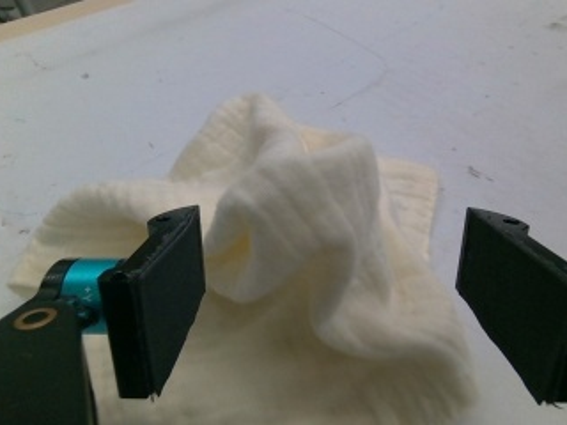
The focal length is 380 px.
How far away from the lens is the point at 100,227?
15.7cm

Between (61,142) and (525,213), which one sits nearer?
(525,213)

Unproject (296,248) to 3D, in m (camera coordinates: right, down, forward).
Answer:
(0.004, 0.011, 0.114)

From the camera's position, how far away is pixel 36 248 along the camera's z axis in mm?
163

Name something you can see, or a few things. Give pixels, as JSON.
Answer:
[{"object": "crumpled cloth", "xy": [291, 266]}]

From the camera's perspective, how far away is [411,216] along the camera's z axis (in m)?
0.209

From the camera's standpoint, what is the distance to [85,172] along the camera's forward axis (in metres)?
0.229

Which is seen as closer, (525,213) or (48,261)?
(48,261)

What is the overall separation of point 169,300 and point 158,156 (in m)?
0.175

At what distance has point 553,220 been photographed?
20.9cm

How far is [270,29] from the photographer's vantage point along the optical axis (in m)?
0.350

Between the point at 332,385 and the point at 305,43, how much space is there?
0.283 m

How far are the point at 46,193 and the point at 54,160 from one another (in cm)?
2.8

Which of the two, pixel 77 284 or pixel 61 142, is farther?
pixel 61 142

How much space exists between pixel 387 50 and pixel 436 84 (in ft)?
0.198

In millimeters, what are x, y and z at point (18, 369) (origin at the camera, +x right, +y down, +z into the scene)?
(-36, 22, 53)

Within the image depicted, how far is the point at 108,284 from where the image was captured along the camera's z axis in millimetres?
68

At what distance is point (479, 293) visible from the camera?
9.4 centimetres
